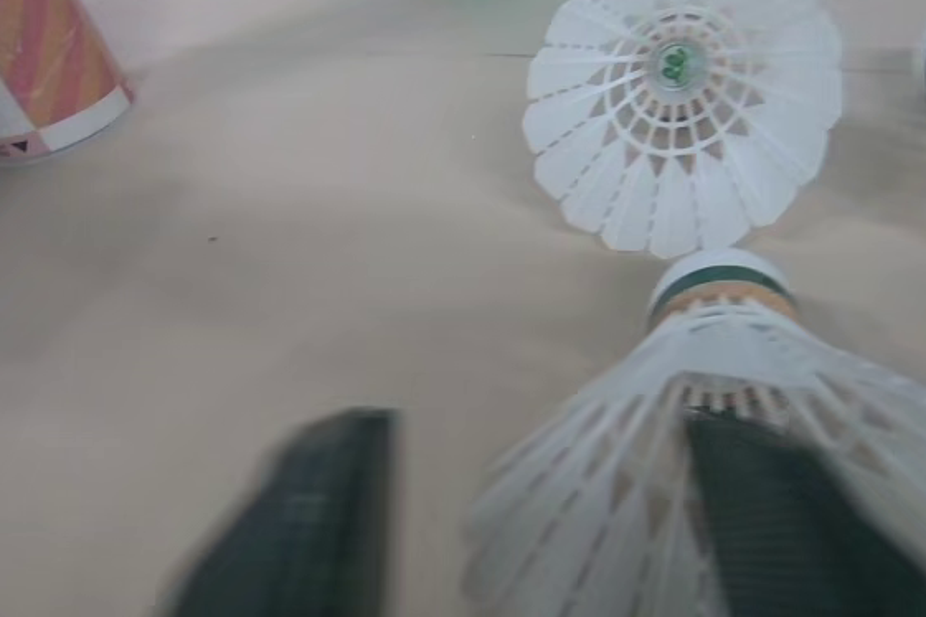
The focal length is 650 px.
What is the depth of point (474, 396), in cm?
12.4
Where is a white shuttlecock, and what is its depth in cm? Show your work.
Pixel: (687, 88)
Endpoints: (527, 114), (839, 114)
Apparent size = 839 - 527 = 312 px
Actual size: about 7.1 cm
Distance = focal length * actual size / apparent size = 650 * 7.1 / 312 = 14.8 cm
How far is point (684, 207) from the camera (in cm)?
15.2
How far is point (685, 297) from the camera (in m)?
0.124
